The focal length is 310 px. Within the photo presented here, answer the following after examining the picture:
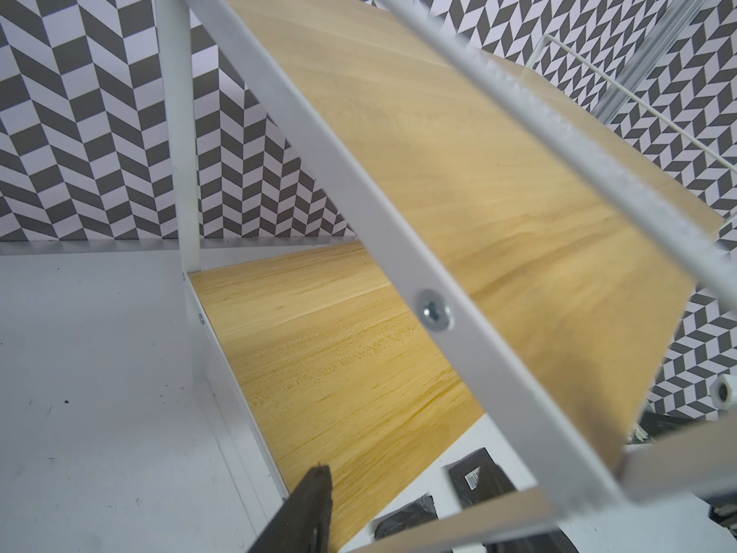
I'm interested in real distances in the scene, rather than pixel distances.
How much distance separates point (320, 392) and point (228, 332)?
7.4cm

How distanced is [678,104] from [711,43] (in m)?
0.089

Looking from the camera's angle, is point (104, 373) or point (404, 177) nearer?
point (404, 177)

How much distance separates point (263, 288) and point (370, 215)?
0.652 ft

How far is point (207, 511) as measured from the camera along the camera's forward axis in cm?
28.3

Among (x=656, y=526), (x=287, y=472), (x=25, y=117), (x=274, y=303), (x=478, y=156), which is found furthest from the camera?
(x=656, y=526)

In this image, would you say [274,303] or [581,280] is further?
[274,303]

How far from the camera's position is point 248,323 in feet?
0.734

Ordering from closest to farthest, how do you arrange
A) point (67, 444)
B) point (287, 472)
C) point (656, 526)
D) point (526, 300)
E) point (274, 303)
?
1. point (526, 300)
2. point (287, 472)
3. point (274, 303)
4. point (67, 444)
5. point (656, 526)

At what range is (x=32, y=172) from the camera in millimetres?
348

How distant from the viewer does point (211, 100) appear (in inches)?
14.41

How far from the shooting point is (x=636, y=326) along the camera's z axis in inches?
3.04

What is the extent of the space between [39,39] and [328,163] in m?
0.378

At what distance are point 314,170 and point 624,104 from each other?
835 millimetres

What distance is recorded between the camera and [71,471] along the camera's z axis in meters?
0.273

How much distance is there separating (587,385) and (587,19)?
2.119 ft

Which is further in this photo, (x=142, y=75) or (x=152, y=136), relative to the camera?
(x=152, y=136)

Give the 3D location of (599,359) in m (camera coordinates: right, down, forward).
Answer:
(0.050, 0.017, 0.064)

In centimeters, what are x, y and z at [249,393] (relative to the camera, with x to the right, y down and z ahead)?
(-7.4, 7.0, 19.6)

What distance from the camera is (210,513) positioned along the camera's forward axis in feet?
0.926

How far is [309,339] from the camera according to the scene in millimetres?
231

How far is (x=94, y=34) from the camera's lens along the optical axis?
0.972ft

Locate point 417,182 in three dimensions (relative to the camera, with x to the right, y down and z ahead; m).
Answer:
(0.012, -0.021, 0.076)
